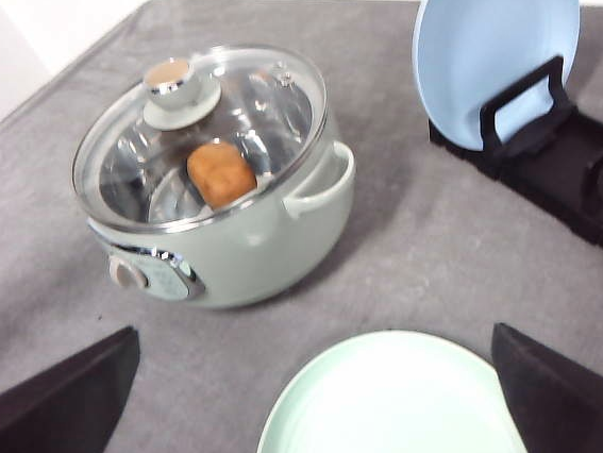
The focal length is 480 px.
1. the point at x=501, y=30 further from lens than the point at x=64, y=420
Yes.
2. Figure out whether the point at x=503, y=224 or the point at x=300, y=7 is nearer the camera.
The point at x=503, y=224.
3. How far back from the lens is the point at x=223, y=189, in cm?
44.7 cm.
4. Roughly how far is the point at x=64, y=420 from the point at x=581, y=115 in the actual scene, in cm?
54.1 cm.
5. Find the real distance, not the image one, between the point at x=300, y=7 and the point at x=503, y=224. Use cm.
55.9 cm.
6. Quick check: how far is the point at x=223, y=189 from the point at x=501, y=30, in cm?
31.7 cm.
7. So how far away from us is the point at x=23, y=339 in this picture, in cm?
51.3 cm.
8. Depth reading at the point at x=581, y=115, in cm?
48.8 cm.
